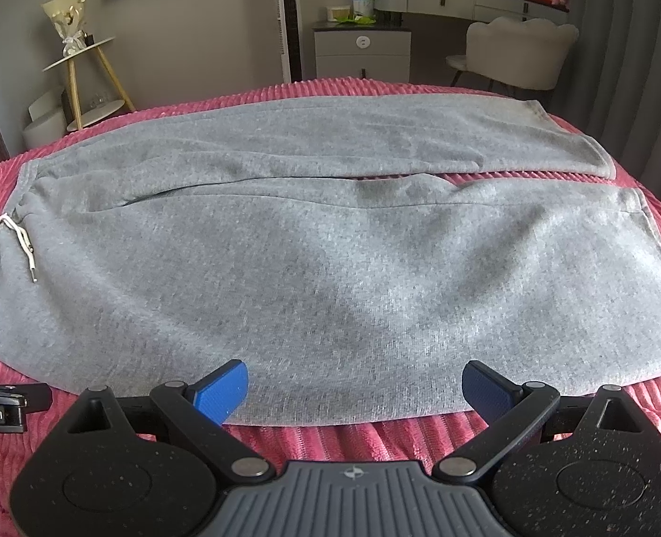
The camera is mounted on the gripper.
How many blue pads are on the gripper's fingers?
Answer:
There are two blue pads.
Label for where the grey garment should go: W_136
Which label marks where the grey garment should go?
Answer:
W_136
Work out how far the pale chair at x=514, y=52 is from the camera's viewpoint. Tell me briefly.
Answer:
The pale chair at x=514, y=52 lies at roughly 1315 millimeters from the camera.
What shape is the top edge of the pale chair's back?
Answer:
Scalloped, like a shell
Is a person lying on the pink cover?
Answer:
No, nobody is there.
